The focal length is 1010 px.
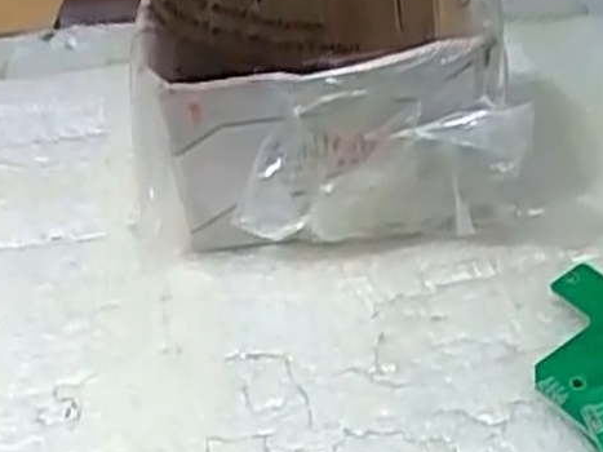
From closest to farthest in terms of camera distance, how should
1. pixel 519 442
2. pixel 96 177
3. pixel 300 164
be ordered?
pixel 519 442 → pixel 300 164 → pixel 96 177

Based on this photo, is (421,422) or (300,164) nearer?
(421,422)

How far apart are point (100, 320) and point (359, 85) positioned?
126mm

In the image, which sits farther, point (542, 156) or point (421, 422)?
point (542, 156)

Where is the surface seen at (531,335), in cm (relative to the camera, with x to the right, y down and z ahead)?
(8.1, 3.8, 35.5)

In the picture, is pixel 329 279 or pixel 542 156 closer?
pixel 329 279

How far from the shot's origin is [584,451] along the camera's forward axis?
1.038 feet

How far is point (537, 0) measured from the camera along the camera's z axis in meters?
0.54

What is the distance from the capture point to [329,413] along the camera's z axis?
13.10 inches

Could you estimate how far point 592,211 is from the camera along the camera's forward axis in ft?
1.33

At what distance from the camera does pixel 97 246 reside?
15.76 inches

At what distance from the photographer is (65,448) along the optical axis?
32.9cm

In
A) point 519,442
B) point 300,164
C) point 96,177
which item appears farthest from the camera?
point 96,177

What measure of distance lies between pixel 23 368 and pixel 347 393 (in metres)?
0.11

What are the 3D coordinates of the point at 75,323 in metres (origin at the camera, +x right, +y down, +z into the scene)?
(-0.082, 0.035, 0.369)

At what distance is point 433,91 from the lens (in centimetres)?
36.2

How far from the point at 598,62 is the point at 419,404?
22.6cm

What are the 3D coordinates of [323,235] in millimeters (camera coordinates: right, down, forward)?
(8, 4, 386)

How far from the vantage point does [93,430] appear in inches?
13.16

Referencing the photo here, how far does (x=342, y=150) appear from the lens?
1.218ft

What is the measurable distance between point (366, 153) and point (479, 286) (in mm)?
66

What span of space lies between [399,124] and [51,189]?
0.16 metres

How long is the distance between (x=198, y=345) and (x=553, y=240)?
0.14 meters
